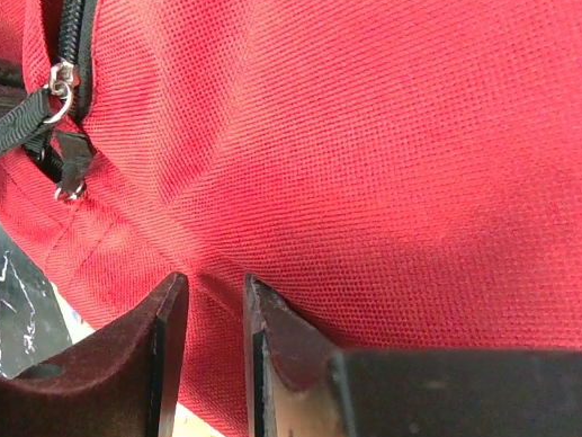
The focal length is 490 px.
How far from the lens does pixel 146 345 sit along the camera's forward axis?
0.089 m

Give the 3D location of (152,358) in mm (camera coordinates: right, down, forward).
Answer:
(-28, 28, 96)

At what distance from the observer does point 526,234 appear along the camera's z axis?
0.103 metres

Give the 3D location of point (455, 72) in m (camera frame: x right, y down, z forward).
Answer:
(0.032, -0.028, 0.099)

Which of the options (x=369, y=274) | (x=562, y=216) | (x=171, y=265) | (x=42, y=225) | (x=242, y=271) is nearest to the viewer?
(x=562, y=216)

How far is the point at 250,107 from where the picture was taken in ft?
0.391

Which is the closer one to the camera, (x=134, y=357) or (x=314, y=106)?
(x=134, y=357)

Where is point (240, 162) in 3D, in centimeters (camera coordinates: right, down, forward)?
(-1.3, -1.4, 12.5)

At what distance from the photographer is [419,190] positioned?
0.357 feet

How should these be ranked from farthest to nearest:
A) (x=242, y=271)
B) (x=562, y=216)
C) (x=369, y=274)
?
(x=242, y=271), (x=369, y=274), (x=562, y=216)

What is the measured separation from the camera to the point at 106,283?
0.569ft

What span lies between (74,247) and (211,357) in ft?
0.232

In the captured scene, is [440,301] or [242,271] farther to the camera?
[242,271]

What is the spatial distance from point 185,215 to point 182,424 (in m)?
0.116

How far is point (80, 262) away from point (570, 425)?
0.175 meters

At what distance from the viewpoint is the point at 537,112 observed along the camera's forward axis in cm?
9.6

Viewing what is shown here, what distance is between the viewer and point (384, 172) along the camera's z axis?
0.110 m

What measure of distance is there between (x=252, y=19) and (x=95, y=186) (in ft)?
0.291

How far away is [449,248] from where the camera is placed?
11.2 centimetres

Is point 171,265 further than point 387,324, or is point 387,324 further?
point 171,265

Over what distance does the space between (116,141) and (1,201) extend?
8.9cm

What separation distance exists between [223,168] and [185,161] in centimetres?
1.2

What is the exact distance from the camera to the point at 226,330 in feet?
0.504
